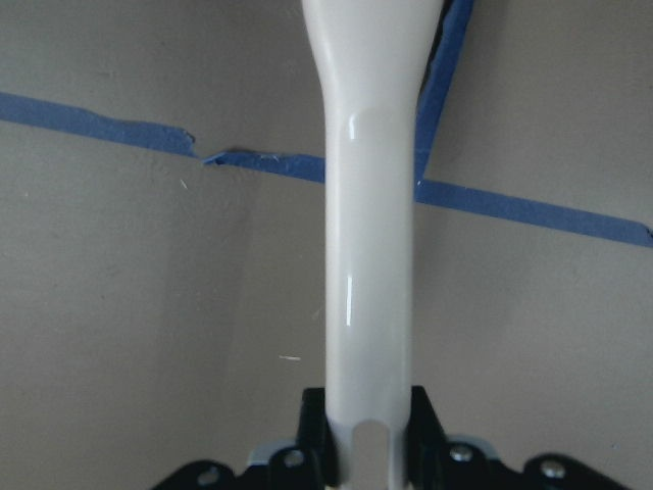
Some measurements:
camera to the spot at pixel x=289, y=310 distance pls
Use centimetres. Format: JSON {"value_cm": 20.9}
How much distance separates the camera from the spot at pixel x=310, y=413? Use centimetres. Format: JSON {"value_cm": 13.7}
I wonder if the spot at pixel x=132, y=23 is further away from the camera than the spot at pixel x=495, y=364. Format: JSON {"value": false}
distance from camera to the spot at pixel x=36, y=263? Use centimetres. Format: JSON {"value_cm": 19.5}
